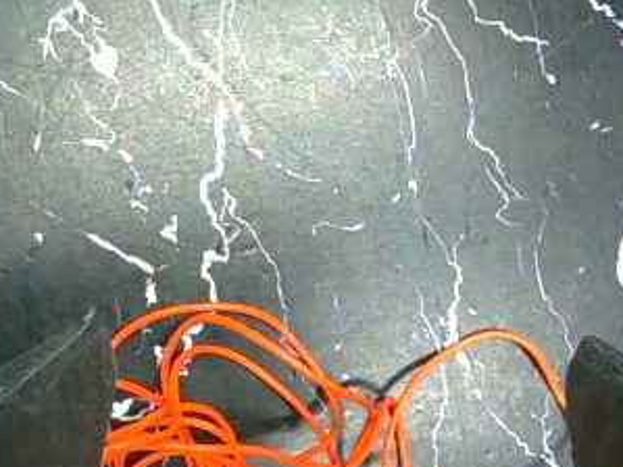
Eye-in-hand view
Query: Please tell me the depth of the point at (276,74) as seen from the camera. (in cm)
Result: Roughly 21.9 cm.
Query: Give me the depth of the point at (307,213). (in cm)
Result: 22.1 cm, roughly.
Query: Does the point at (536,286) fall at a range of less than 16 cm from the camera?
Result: No
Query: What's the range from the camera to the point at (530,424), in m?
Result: It's about 0.236 m away.
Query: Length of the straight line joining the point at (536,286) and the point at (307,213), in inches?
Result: Close to 2.6 in.
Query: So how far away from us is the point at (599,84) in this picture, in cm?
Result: Somewhere near 23.9 cm.
